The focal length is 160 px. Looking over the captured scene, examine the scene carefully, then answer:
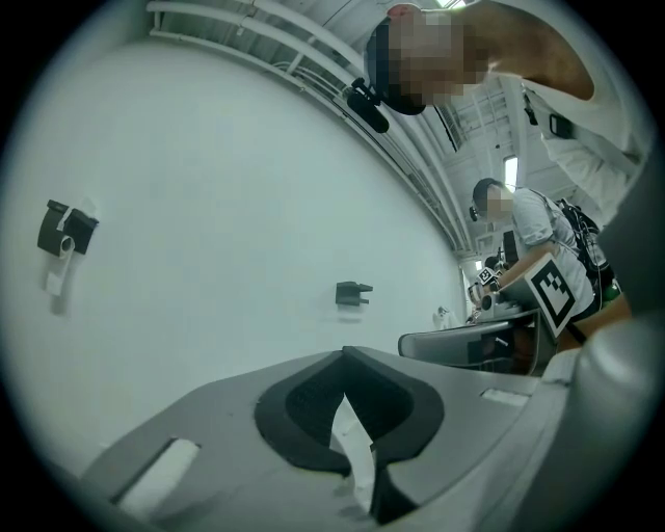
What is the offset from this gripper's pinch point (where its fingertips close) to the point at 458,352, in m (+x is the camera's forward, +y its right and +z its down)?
(-0.004, 0.100, 0.022)

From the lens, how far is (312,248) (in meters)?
0.685

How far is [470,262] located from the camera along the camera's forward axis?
3.713 metres

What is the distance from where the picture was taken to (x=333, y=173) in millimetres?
895

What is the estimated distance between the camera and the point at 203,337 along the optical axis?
355 mm

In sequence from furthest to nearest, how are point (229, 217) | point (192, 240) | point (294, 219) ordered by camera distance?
point (294, 219) > point (229, 217) > point (192, 240)

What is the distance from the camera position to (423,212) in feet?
6.887

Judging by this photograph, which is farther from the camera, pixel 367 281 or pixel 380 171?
pixel 380 171

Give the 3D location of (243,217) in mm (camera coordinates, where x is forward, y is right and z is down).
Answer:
(507, -330, -176)

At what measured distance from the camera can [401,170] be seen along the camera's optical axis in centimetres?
158.0

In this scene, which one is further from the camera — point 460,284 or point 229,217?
point 460,284

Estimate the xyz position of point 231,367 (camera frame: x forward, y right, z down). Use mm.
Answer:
(383, -320, 312)

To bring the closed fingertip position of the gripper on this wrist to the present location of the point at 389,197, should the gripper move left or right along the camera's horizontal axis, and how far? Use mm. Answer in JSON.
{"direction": "right", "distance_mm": 501}

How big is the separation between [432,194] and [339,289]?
2.153m

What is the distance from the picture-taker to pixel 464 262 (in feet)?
12.259

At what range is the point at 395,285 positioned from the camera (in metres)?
1.098

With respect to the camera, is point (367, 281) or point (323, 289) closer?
point (323, 289)

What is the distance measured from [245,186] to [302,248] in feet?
1.127

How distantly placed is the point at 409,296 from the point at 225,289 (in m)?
1.269

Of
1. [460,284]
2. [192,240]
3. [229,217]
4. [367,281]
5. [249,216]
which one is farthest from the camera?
[460,284]

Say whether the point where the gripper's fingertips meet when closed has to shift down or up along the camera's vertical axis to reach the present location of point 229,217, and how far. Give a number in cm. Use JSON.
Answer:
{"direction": "up", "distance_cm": 22.3}

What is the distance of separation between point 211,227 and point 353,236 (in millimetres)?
693

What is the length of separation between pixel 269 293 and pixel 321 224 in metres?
0.409

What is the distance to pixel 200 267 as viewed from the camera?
15.31 inches

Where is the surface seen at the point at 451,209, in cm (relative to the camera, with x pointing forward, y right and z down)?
(212.4, 188.5, -92.7)

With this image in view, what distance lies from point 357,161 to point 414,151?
0.690m

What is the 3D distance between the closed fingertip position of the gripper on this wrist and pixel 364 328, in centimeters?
75.7
